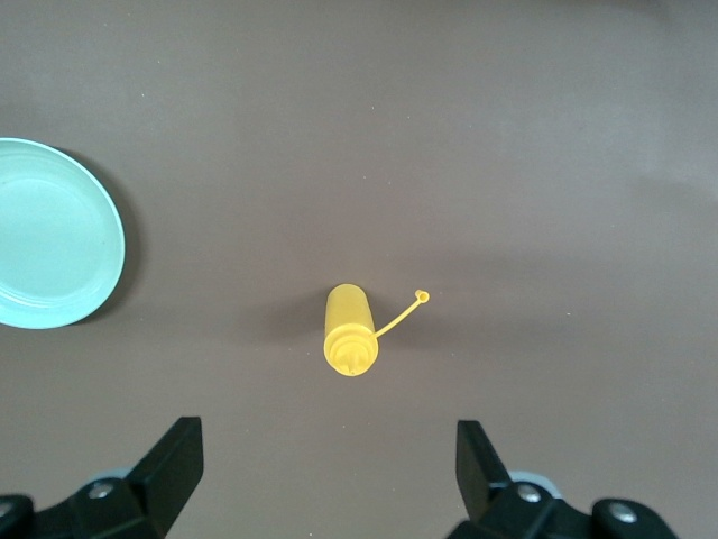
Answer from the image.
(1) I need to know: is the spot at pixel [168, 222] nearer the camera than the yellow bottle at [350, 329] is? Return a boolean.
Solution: false
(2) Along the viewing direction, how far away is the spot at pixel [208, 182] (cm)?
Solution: 47.0 cm
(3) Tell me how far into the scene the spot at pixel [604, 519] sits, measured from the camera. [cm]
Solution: 9.3 cm
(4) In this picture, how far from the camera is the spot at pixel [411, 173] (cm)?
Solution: 48.3 cm
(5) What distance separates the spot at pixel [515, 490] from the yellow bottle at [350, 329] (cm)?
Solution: 27.3 cm
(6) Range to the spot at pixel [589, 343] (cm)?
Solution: 55.0 cm
